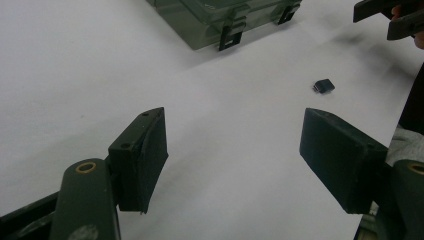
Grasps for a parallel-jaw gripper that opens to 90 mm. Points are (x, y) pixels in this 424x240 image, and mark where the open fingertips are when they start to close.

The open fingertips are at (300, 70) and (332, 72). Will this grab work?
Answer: No

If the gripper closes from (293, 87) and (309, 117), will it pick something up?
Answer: No

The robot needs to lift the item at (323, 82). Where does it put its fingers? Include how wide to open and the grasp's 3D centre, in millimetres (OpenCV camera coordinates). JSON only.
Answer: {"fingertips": [[313, 76], [331, 101]], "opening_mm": 36, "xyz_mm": [124, -36, 243]}

